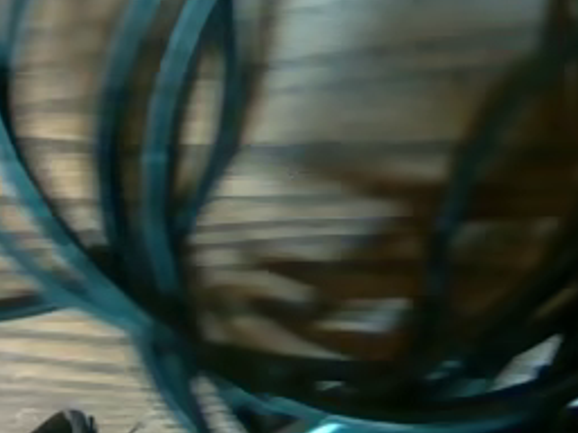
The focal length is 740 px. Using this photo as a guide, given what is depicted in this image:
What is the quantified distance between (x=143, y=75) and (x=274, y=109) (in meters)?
0.027

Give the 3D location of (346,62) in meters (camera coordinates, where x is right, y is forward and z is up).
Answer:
(0.010, 0.129, 0.028)

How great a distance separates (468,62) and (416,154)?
19 mm

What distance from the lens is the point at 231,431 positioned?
0.152 metres

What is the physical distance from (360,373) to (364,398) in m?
0.011

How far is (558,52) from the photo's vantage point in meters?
0.118

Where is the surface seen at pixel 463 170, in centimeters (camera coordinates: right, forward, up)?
(3.1, 12.8, 0.8)

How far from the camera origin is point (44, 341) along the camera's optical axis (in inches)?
6.44

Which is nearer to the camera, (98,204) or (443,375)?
(443,375)

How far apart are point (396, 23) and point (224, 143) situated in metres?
0.039

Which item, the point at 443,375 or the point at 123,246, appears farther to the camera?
the point at 123,246

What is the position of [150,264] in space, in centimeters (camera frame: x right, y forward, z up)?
(-2.7, 14.8, -0.9)

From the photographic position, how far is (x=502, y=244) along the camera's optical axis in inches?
5.07

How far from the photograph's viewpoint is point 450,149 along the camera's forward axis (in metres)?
0.128

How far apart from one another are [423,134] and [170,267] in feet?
0.183

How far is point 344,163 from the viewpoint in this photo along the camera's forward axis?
13.4cm

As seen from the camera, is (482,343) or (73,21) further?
(73,21)

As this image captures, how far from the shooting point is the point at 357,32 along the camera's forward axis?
127 millimetres

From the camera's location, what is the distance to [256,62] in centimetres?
13.4

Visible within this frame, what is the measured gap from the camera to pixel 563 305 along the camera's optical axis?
119 millimetres
